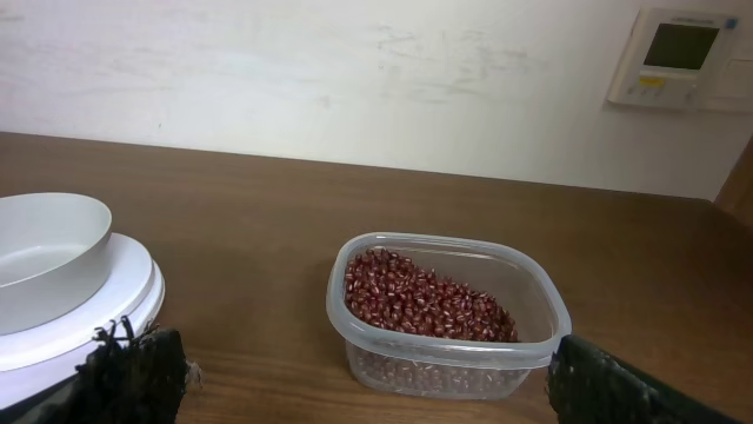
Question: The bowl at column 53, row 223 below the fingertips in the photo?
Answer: No.

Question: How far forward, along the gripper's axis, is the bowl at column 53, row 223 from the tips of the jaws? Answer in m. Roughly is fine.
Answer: Roughly 0.20 m ahead of the tips.

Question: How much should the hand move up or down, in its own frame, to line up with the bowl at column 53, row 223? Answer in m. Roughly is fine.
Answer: The gripper should go 0.06 m down.

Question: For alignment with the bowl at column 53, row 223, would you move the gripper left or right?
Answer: The answer is left.

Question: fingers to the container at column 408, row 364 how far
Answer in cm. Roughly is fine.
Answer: 16 cm from the fingertips.

